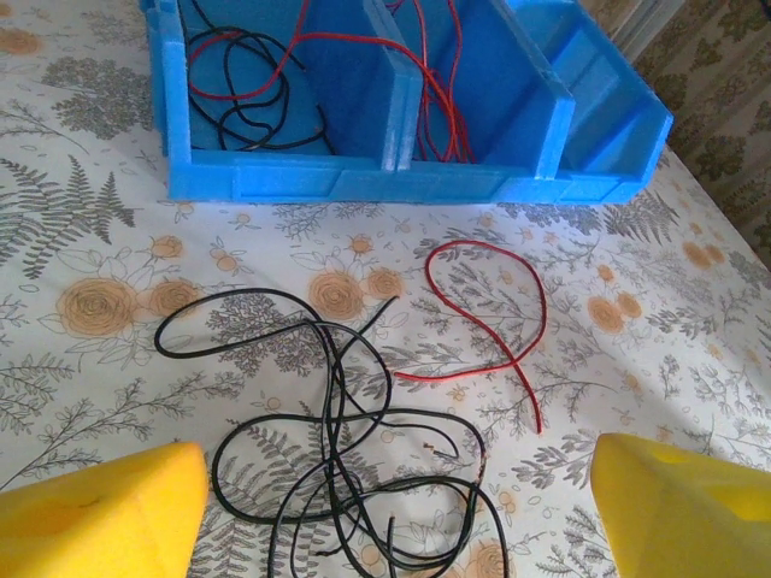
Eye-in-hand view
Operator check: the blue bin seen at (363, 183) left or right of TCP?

left

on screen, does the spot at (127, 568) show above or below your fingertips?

below

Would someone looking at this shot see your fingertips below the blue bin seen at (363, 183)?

yes

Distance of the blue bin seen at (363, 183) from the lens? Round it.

34 centimetres

